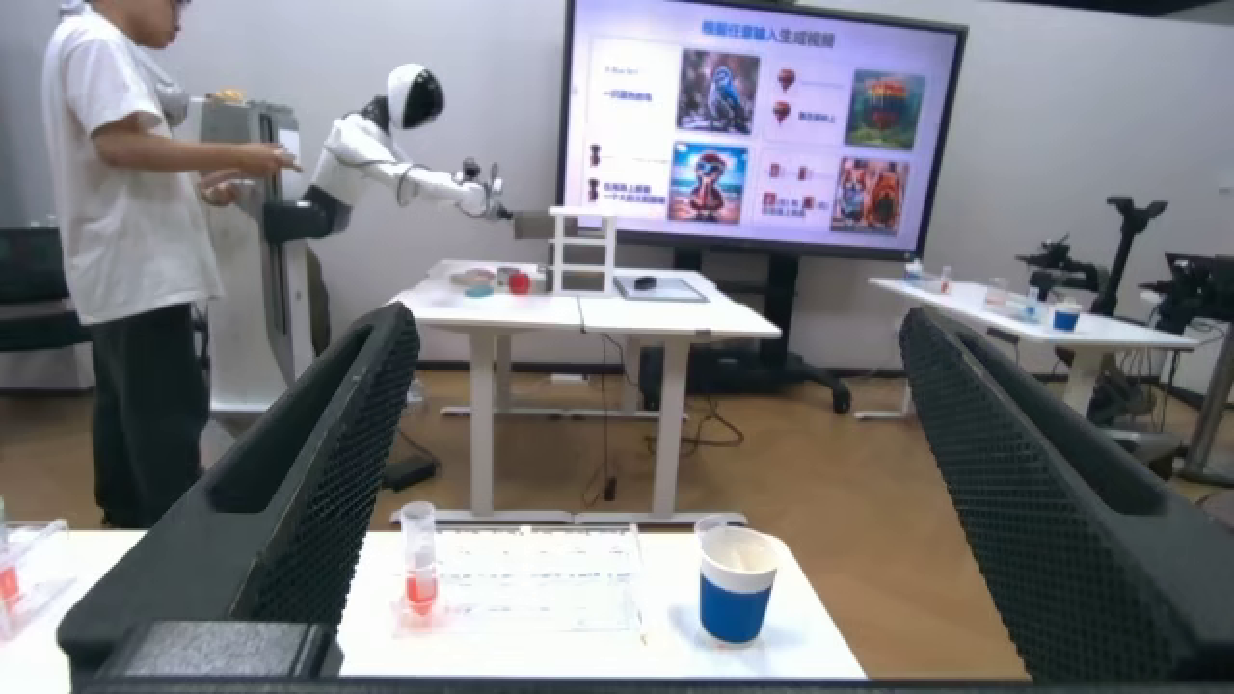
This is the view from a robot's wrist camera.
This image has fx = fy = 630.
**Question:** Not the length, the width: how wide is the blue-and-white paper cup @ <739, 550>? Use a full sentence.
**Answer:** The width across the blue-and-white paper cup @ <739, 550> works out to 6.5 centimetres.

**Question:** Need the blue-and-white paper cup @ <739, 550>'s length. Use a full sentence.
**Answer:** Measured end to end, the blue-and-white paper cup @ <739, 550> is approximately 10.5 centimetres.

